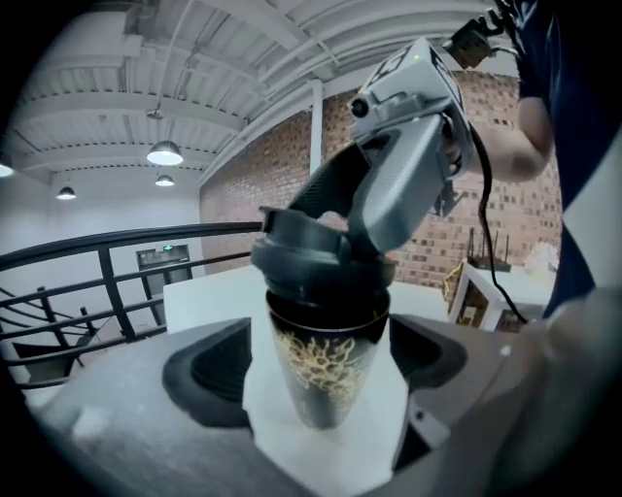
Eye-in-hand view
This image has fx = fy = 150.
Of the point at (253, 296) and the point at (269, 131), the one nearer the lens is the point at (253, 296).
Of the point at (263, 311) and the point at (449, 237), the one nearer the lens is the point at (263, 311).
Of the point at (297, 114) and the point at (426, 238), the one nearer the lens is the point at (426, 238).
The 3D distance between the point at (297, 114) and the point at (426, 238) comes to 184.0 centimeters.
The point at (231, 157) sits 239.9 centimeters from the camera.
